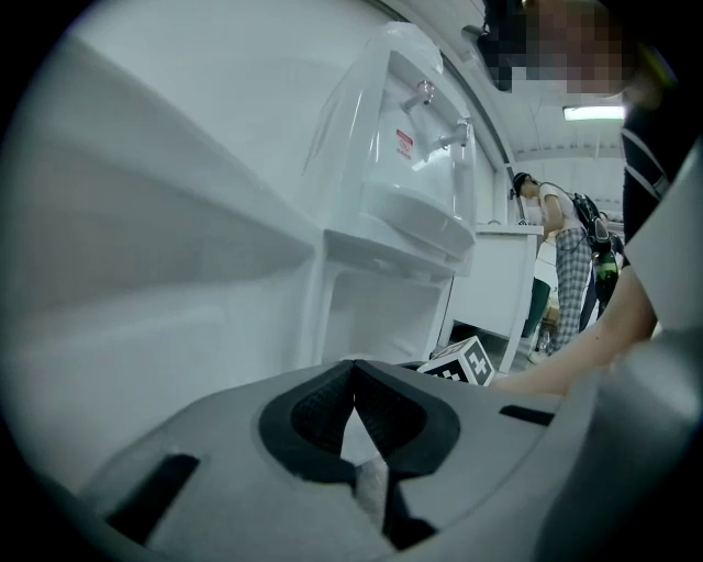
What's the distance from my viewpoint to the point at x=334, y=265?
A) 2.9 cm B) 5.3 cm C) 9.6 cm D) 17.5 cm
D
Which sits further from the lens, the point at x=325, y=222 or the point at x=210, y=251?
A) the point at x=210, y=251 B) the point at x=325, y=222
B
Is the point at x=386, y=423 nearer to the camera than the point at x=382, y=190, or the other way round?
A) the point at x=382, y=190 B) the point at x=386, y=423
B
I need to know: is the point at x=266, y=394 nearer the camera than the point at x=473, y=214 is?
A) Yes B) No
A
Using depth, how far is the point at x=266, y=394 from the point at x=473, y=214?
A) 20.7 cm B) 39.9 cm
B
